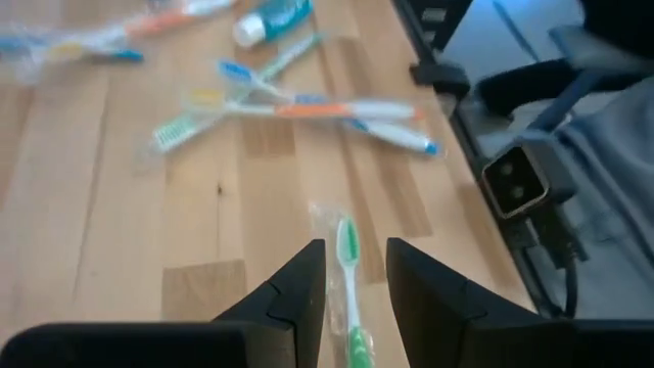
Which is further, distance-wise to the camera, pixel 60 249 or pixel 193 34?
pixel 193 34

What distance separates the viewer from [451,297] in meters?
0.066

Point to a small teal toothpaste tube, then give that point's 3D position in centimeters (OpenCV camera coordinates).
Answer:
[273,18], at (-5.1, -15.3, 29.8)

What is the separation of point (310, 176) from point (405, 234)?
8.0 centimetres

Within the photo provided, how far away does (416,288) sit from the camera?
0.080 metres

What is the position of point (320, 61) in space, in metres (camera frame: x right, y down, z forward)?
(-0.008, -0.117, 0.308)

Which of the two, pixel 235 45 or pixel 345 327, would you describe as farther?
pixel 235 45

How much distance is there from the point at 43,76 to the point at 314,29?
22.9 centimetres

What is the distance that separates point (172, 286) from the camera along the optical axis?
19.0 cm

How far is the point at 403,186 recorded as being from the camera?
25.5 cm

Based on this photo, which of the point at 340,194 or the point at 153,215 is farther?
the point at 340,194

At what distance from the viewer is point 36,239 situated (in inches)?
7.42

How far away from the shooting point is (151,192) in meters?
0.215

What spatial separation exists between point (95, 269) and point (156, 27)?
21.7 centimetres

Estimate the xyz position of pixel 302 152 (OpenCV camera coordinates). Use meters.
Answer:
(-0.020, -0.026, 0.253)

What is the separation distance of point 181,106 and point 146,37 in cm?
8.5

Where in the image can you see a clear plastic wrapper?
(348, 268)

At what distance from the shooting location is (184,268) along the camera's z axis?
0.196 m

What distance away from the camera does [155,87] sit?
258mm
